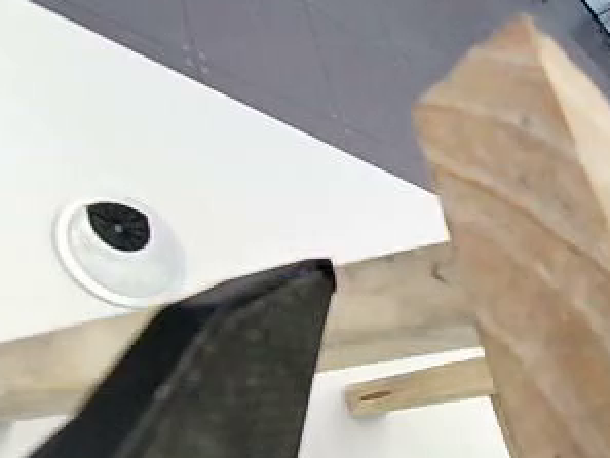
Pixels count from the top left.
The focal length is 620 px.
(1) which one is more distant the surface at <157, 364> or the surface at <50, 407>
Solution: the surface at <50, 407>
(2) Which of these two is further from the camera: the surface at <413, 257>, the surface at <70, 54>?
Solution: the surface at <70, 54>
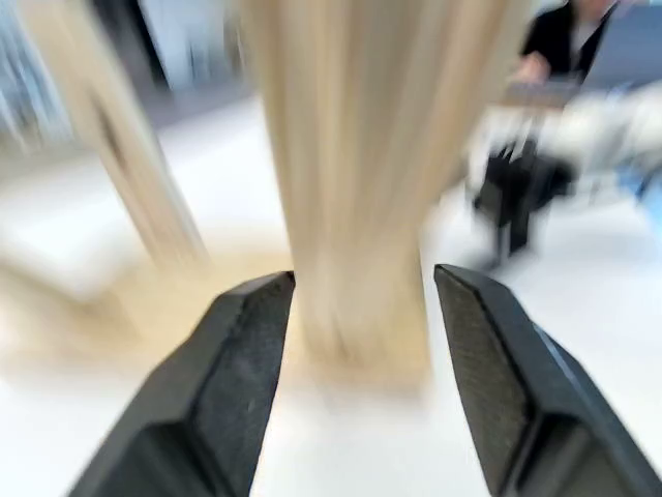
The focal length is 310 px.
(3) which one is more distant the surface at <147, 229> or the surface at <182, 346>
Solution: the surface at <147, 229>
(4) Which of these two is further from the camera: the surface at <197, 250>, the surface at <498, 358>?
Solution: the surface at <197, 250>
